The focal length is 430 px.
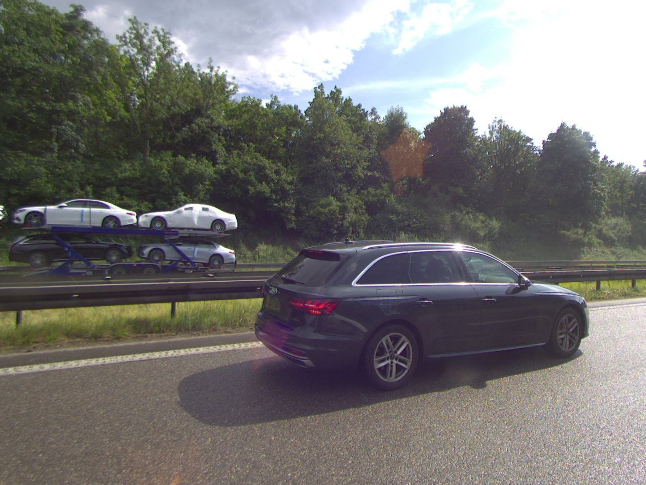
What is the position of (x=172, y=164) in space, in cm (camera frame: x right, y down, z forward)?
(-1138, -570, 3371)

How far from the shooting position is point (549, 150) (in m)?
48.2

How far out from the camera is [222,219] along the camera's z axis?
23925 millimetres

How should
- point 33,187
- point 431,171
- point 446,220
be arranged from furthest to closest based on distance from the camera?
point 431,171, point 446,220, point 33,187

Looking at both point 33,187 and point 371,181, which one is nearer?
point 33,187

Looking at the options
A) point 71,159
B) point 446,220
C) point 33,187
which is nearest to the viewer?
point 33,187

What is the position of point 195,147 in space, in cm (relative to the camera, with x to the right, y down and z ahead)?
(-1049, -753, 3645)

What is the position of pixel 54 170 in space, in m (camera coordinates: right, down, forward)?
(-18.02, -4.66, 30.58)

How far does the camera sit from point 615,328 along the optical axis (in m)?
6.75

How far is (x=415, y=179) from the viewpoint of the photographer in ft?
192

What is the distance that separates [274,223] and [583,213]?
35615 millimetres

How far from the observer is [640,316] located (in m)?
8.14

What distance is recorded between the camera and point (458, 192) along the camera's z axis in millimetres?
46478

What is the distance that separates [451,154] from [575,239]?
20.1 metres

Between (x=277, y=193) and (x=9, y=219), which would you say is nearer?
(x=9, y=219)

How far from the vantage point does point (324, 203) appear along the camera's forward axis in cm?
3804

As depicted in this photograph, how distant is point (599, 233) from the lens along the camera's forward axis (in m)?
56.5

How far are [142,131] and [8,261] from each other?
74.2ft

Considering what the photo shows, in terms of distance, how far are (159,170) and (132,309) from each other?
87.6 ft

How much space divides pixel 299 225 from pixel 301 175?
637cm

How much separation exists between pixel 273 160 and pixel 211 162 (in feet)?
19.0

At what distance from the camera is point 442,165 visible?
4930 cm
